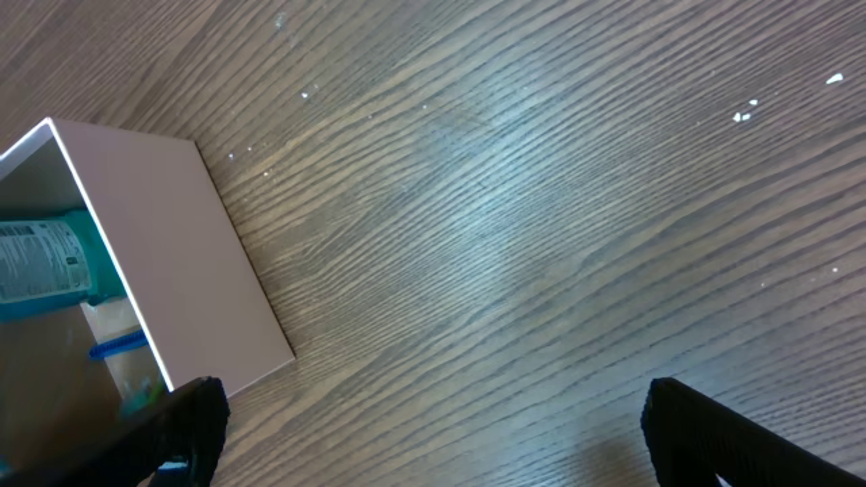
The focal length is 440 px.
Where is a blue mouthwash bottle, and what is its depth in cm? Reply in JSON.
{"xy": [58, 275], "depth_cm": 30.3}
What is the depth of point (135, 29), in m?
0.34
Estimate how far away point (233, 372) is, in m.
0.27
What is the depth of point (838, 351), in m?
0.23
